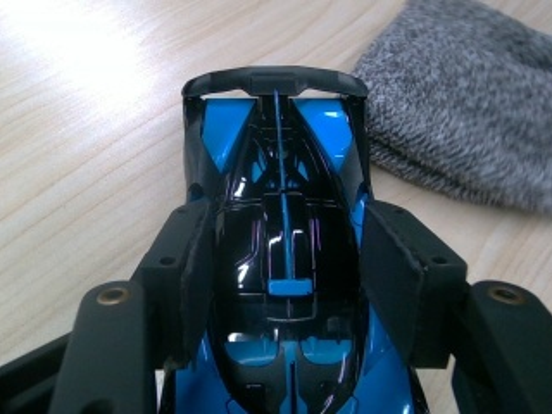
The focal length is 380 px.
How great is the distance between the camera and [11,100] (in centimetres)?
17.1

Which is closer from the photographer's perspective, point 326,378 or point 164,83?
point 326,378

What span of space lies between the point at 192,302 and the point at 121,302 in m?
0.014

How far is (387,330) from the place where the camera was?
0.081 meters

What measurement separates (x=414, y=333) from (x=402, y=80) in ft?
0.380

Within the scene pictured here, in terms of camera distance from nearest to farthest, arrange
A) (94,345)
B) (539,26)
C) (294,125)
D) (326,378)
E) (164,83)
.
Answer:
1. (94,345)
2. (326,378)
3. (294,125)
4. (164,83)
5. (539,26)

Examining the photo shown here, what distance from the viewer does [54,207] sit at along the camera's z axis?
5.62 inches

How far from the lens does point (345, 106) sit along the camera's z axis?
12.5 centimetres

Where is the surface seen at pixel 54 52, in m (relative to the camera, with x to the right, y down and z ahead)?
(-0.118, -0.082, 0.191)

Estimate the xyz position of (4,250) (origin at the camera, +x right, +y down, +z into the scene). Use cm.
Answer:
(-10.1, 1.6, 13.2)

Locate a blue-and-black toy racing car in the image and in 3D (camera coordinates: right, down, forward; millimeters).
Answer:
[278, 207], at (1, 0, 97)

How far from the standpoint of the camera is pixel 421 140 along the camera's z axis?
147 mm

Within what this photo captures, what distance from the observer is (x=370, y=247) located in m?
0.090

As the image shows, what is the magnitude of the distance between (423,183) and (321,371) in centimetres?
10.1

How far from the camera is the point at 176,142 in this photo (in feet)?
0.539

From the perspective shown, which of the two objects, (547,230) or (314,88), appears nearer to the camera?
(314,88)

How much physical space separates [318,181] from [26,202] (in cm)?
11.8

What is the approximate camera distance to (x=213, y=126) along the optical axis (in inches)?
4.64
